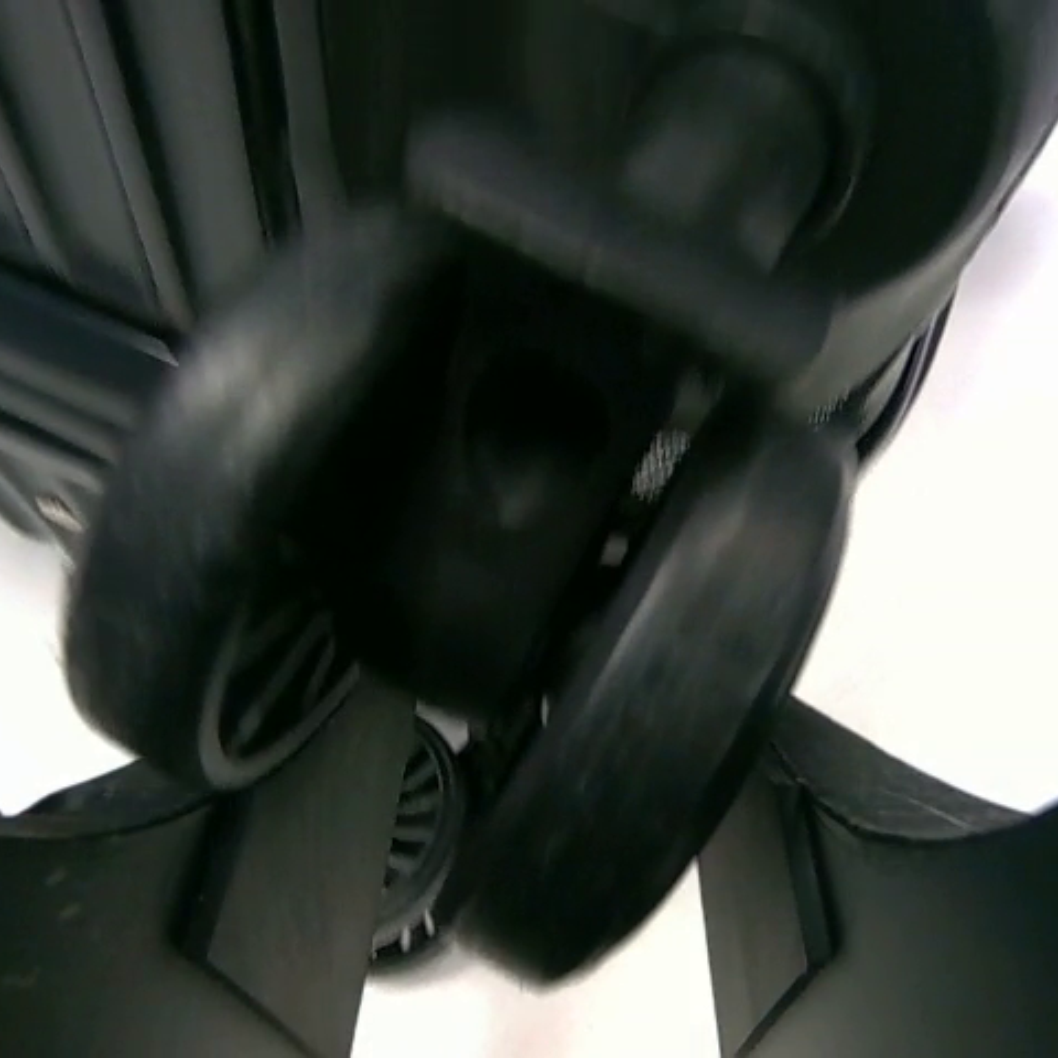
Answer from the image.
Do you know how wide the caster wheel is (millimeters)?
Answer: 13 millimeters
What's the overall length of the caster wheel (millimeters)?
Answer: 44 millimeters
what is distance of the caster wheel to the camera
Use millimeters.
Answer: 57 millimeters
